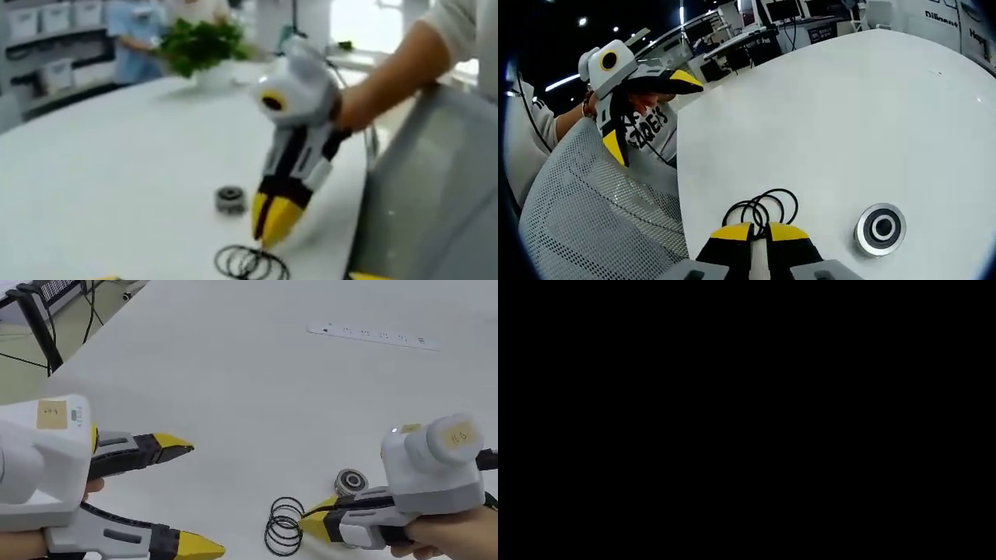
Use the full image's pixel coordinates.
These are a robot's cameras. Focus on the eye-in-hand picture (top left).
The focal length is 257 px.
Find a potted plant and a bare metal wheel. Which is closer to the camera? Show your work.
Potted plant: at (200, 46), depth ≈ 85.4 cm
Bare metal wheel: at (229, 199), depth ≈ 31.6 cm
Depths: 31.6 < 85.4
Closer: bare metal wheel
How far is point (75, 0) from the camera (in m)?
1.945
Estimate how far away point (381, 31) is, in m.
3.886
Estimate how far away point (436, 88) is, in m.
0.266
